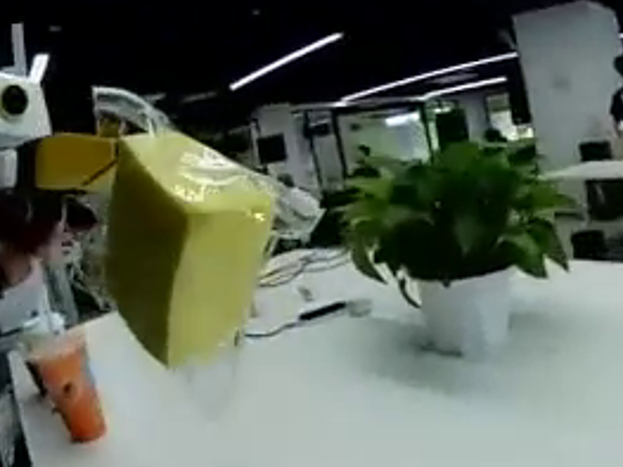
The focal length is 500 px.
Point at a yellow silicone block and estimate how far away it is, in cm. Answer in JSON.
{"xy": [193, 214], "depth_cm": 16.7}
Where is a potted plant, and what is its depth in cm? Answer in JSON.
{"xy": [455, 219], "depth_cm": 65.4}
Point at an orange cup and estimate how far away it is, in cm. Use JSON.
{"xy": [60, 361], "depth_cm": 66.0}
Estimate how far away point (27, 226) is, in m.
0.26
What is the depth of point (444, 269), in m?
0.72
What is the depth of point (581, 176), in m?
3.04
